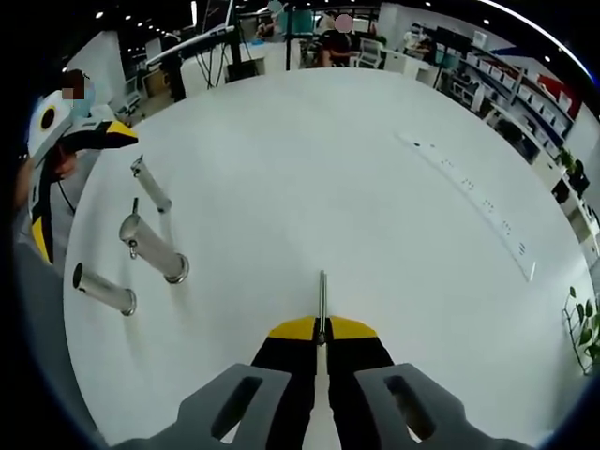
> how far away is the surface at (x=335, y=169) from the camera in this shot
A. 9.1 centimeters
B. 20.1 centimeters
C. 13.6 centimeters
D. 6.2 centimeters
B. 20.1 centimeters
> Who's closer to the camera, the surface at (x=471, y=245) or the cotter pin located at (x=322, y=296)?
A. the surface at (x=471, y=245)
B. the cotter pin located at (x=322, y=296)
B. the cotter pin located at (x=322, y=296)
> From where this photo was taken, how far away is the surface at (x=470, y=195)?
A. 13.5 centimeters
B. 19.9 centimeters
B. 19.9 centimeters
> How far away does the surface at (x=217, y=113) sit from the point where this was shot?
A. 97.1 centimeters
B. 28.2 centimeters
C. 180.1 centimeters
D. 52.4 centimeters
B. 28.2 centimeters
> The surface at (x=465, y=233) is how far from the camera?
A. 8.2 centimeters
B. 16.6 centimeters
B. 16.6 centimeters
